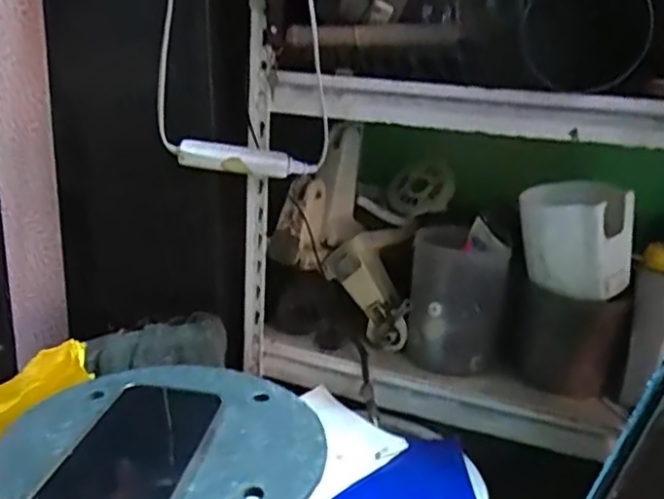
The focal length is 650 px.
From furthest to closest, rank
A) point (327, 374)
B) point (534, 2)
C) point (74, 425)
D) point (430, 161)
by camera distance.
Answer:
point (430, 161), point (327, 374), point (534, 2), point (74, 425)

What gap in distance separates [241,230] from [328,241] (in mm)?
164

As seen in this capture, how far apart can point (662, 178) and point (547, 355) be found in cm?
31.9

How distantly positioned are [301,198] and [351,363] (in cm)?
25.7

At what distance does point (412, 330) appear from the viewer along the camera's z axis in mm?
904

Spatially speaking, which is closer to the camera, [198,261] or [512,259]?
[512,259]

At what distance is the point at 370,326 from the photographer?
0.963m

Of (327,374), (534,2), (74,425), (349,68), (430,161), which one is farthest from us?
(430,161)

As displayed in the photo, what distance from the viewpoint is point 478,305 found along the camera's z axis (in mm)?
846

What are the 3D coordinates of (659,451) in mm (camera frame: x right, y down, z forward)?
(290, 179, 577)

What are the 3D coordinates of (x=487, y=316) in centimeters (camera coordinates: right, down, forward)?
(20.4, 8.8, 85.8)

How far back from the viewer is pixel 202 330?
873 mm

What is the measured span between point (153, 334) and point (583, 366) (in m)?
0.550

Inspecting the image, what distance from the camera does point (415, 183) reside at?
1.159m

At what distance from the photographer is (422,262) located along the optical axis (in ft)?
2.909

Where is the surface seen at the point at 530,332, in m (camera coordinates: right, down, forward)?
(0.262, 0.110, 0.861)

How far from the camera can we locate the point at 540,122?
27.93 inches

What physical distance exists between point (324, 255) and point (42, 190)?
1.364 ft

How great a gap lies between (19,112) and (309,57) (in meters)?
0.388

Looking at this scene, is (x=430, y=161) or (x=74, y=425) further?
(x=430, y=161)

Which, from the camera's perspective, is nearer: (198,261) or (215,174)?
(215,174)

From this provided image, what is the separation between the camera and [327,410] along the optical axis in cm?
84.7

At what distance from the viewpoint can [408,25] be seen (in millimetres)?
852
